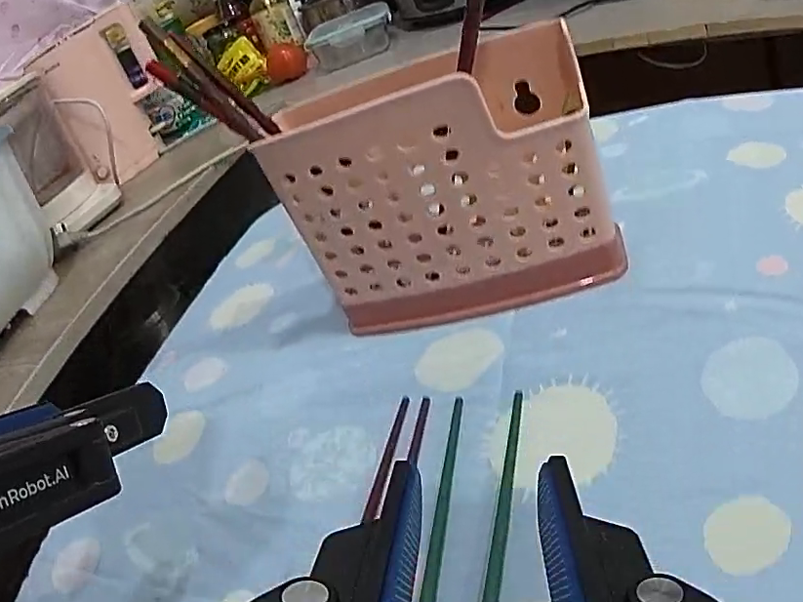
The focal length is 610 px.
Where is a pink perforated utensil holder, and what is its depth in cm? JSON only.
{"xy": [443, 193], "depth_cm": 31.8}
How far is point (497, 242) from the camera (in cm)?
33.8
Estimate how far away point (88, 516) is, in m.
0.34
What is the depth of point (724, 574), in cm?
20.0
